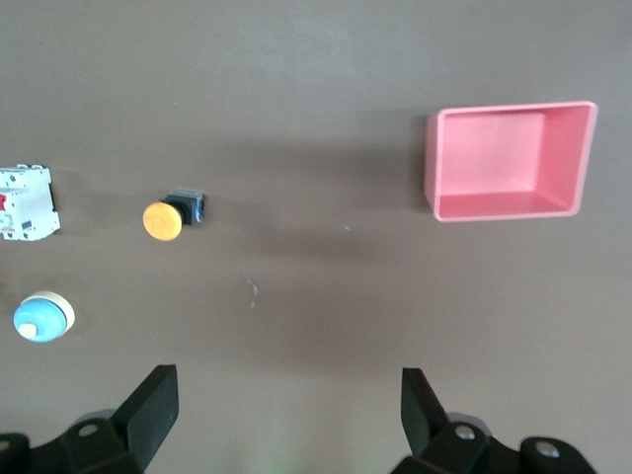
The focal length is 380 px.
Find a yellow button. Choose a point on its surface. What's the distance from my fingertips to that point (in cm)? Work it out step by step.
Where the fingertips would meet: pixel (293, 377), depth ≈ 16.4 cm
Yellow button: pixel (161, 217), depth ≈ 38.0 cm
Forward = object depth - fingertip depth = 38.0 - 16.4 = 21.6 cm
Right of the fingertips ≈ -14.6 cm
Down from the fingertips ≈ -8.0 cm
Straight-line distance = √(forward² + right² + down²) = √(21.6² + (-14.6)² + (-8.0)²) = 27.3 cm
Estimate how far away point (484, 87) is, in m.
0.409
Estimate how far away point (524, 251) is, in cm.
47.5
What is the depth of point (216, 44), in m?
0.396
